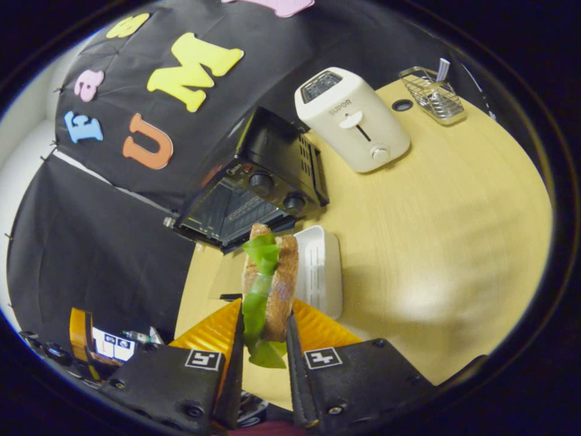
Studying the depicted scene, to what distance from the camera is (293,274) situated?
0.11 metres

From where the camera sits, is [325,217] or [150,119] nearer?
[325,217]

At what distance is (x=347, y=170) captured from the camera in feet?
1.12

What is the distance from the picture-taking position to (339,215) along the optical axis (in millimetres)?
301

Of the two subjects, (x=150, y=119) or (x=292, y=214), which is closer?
(x=292, y=214)

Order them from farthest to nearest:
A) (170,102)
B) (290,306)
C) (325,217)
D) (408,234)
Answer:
(170,102)
(325,217)
(408,234)
(290,306)

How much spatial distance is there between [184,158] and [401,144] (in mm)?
832

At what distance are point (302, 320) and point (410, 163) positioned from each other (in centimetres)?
28.7

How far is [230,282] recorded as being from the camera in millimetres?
438

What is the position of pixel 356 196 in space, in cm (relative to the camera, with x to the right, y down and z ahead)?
(10.6, -3.8, 29.6)

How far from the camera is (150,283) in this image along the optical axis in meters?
1.02

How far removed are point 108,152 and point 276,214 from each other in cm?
100.7

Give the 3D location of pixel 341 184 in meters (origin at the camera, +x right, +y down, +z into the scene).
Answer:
(0.091, -0.067, 0.334)

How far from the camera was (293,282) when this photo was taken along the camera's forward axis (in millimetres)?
110

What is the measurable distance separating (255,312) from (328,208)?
25.2cm

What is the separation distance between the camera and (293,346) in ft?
0.24

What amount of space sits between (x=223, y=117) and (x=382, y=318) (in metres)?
0.76

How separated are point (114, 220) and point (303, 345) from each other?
1.30m

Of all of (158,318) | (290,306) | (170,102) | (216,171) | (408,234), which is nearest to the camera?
(290,306)

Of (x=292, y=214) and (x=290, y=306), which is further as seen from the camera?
(x=292, y=214)

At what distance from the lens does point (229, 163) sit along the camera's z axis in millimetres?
233

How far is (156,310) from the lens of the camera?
0.94 m

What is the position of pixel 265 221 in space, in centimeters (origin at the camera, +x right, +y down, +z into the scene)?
(-4.9, 0.7, 37.7)
